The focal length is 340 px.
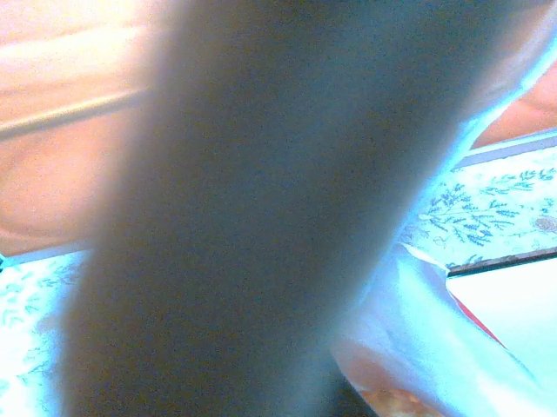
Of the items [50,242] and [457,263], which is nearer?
[457,263]

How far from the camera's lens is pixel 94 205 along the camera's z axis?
1.592 feet

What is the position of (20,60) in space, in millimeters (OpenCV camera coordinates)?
(-273, -156, 355)

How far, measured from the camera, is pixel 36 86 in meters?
0.374

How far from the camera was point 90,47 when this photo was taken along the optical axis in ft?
1.169

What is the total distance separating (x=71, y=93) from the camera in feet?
1.262

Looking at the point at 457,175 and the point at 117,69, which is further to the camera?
the point at 457,175

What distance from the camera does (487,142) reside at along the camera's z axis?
1.621ft

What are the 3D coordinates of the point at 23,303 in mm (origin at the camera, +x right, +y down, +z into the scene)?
(-337, 127, 443)

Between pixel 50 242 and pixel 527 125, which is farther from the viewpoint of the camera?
pixel 50 242

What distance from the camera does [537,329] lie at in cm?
30.8

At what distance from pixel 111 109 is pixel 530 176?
21.01 inches

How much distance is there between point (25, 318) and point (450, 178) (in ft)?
1.917

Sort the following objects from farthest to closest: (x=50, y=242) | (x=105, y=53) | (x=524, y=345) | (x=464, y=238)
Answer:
(x=50, y=242) → (x=464, y=238) → (x=105, y=53) → (x=524, y=345)

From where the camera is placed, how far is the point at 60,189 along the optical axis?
1.547ft

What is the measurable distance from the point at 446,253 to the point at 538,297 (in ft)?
0.298

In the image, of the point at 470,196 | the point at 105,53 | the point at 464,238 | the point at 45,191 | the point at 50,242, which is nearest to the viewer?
the point at 105,53

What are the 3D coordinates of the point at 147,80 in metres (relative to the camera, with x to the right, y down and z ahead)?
(-0.151, -0.146, 0.387)

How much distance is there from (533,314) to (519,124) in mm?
299

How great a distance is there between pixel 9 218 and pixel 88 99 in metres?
0.246

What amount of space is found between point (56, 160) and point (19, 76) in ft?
0.364

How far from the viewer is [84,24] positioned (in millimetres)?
341

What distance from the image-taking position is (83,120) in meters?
0.409
